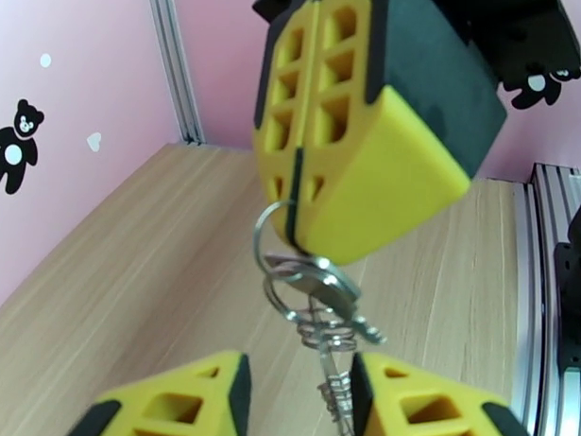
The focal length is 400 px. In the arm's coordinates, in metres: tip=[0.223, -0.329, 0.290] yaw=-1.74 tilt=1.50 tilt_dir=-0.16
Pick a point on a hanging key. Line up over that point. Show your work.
Hanging key: at (332, 283)
Spot straight below the gripper: (309, 365)
Gap right in the image: about 0.008 m
Gap up in the image: about 0.007 m
Image right, in the arm's axes = (cos(yaw), sin(yaw)) = (cos(-1.74), sin(-1.74)) = (-0.168, -0.986)
Image up, in the arm's axes = (-sin(yaw), cos(yaw)) = (0.986, -0.168)
Move = gap right * image right + gap up * image up = 0.008 * (-0.168, -0.986) + 0.007 * (0.986, -0.168) = (0.006, -0.009) m
New position = tip + move = (0.223, -0.329) + (0.006, -0.009) = (0.229, -0.338) m
Distance to move = sqrt(0.006^2 + (-0.009)^2) = 0.011 m
Lined up already (within 0.02 m)? 0.011 < 0.02, so yes
